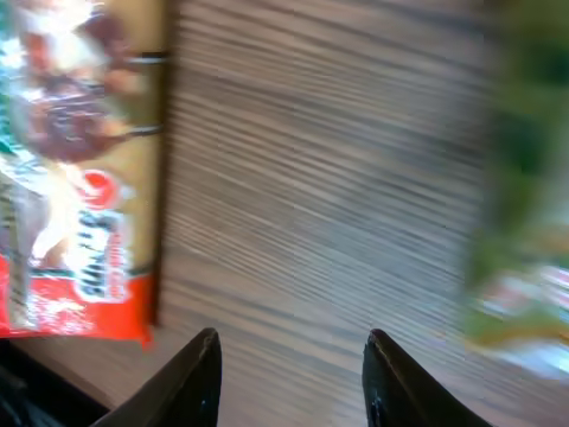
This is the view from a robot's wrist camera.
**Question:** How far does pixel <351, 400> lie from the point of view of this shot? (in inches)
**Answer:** 7.4 in

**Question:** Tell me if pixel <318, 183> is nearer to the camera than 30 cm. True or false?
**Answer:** true

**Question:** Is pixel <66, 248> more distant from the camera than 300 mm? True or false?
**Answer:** false

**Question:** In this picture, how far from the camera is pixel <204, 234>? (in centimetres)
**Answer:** 18.9 cm

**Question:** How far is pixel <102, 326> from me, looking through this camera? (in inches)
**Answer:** 8.0 in

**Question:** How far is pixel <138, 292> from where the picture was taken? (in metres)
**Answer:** 0.202 m

